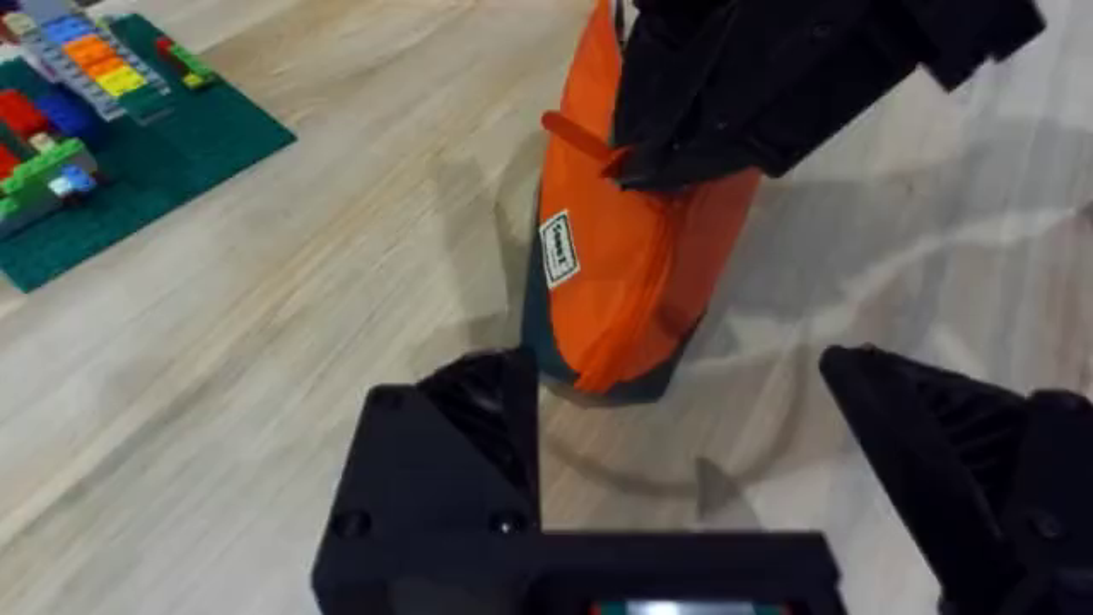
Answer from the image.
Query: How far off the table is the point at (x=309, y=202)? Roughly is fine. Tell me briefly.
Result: Its height is 0 cm.
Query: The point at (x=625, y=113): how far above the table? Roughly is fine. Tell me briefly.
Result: Its height is 13 cm.
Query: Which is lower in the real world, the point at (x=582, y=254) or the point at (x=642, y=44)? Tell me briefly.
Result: It's the point at (x=582, y=254).
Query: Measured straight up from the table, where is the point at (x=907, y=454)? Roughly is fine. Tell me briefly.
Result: It's 17 cm up.
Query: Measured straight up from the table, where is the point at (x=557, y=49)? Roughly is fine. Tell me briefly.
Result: It's 0 cm up.
